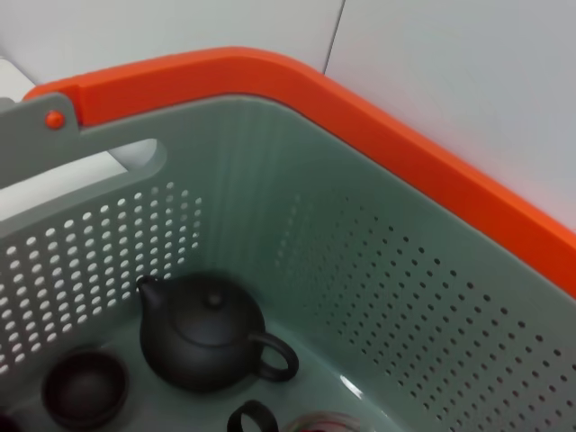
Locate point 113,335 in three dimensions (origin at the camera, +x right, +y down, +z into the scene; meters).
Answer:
(-0.122, 0.080, 0.372)

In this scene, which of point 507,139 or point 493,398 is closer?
point 507,139

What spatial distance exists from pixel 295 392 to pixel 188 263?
0.382ft

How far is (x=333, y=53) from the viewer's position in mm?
309

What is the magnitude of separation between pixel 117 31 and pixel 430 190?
11.53 inches

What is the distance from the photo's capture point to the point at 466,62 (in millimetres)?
261

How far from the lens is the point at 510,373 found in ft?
0.96

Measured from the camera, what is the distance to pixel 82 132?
0.26m

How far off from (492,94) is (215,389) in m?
0.24

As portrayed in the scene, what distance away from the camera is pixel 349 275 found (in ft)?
1.13

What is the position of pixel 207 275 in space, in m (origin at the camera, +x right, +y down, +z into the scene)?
(-0.061, 0.041, 0.383)

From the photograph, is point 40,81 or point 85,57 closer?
point 85,57

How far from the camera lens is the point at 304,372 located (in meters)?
0.39

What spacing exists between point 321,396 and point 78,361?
0.16 m

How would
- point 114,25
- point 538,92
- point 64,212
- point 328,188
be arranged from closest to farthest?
1. point 538,92
2. point 64,212
3. point 328,188
4. point 114,25

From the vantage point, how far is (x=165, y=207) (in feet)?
1.09

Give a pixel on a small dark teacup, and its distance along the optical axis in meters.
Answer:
[85,388], 0.338 meters

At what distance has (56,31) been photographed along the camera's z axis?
493mm

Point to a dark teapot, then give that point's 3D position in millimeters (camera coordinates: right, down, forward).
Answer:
(202, 342), at (-56, 77, 336)
